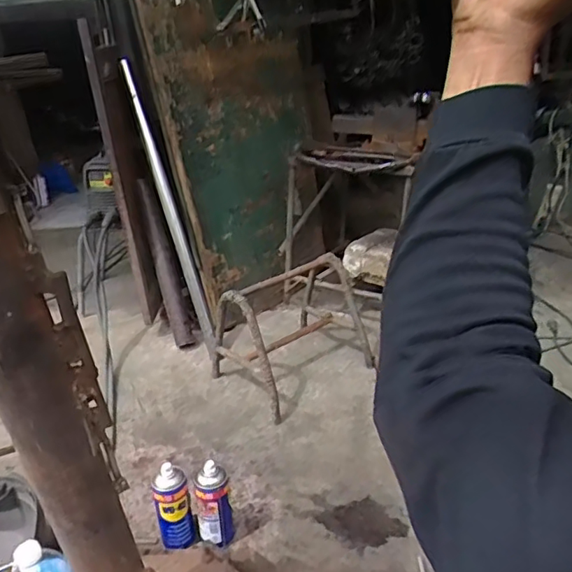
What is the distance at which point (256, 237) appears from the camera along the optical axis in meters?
1.84

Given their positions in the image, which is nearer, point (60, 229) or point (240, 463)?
point (240, 463)

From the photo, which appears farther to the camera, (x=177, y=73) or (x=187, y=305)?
(x=187, y=305)

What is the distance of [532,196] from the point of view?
221.6cm

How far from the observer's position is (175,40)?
4.800ft

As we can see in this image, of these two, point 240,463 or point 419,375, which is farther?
point 240,463

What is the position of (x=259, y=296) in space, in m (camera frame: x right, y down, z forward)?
(-0.092, 0.035, 1.826)

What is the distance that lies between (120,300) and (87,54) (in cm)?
97.1

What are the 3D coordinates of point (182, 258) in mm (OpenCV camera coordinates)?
(-307, -82, 1595)

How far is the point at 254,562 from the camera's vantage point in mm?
1015

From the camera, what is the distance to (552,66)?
6.311ft

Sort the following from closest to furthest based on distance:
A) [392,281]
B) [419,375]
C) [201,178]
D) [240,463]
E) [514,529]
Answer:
[514,529] < [419,375] < [392,281] < [240,463] < [201,178]

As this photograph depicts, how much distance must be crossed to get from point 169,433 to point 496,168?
1.12 meters

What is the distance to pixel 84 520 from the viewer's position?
2.200ft

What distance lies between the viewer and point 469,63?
389mm

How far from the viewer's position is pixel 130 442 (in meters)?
1.31

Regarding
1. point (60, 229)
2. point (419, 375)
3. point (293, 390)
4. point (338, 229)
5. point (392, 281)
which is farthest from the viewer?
point (60, 229)

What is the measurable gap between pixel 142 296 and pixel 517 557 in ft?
5.10

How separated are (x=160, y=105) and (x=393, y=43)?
3.869 ft

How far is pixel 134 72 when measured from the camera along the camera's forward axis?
149.9 cm

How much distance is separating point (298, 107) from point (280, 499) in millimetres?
1268

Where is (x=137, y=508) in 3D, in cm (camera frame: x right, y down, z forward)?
(-31.7, 47.3, 114.2)

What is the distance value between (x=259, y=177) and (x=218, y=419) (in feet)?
2.64
